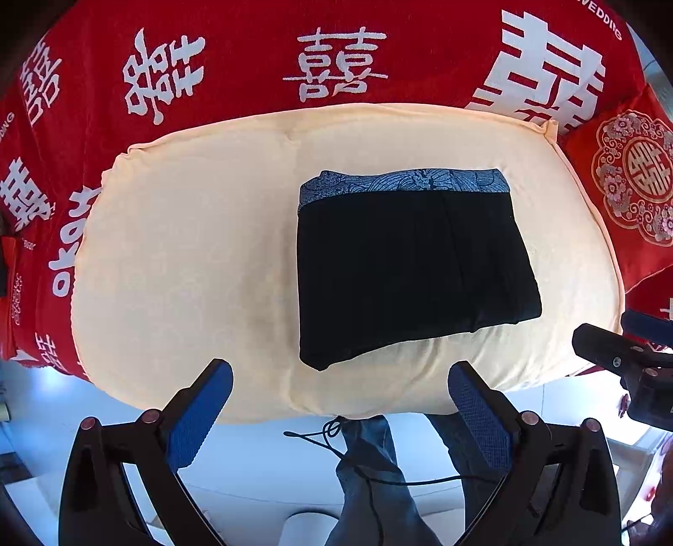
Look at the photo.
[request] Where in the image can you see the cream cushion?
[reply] (189, 252)
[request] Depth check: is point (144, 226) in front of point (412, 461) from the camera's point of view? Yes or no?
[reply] Yes
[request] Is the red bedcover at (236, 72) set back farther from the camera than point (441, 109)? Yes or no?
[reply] No
